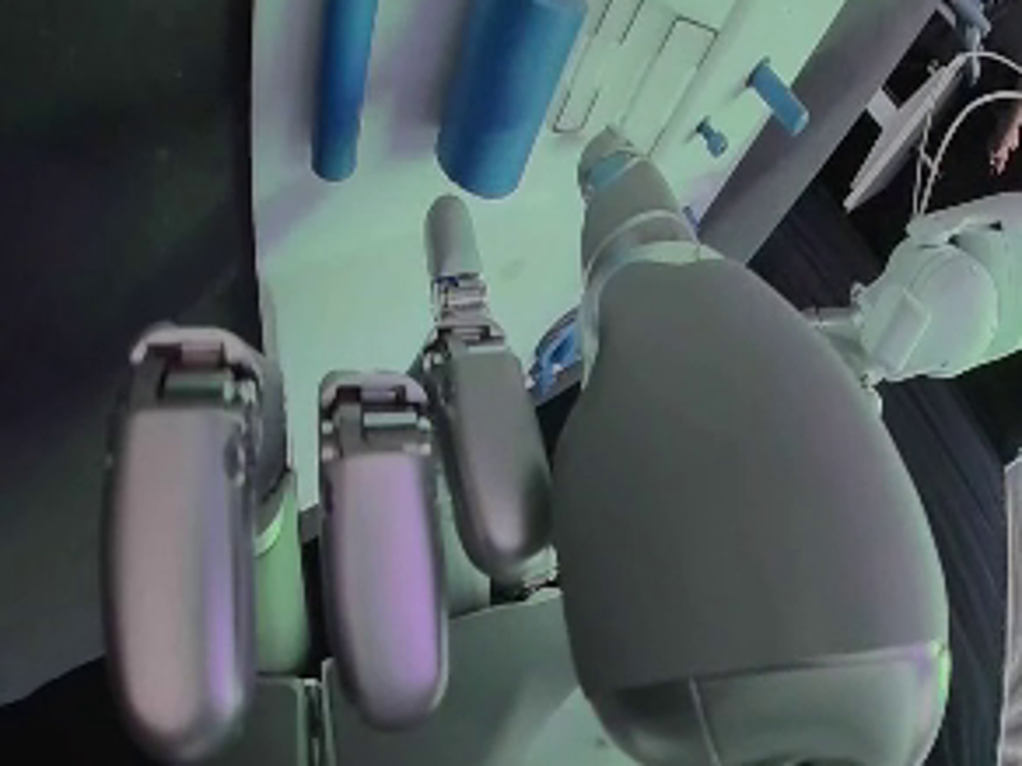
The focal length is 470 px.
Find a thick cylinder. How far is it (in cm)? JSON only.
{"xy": [523, 19], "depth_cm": 11.6}
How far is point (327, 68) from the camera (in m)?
0.10
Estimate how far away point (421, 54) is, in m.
0.13
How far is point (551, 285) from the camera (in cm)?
32.0
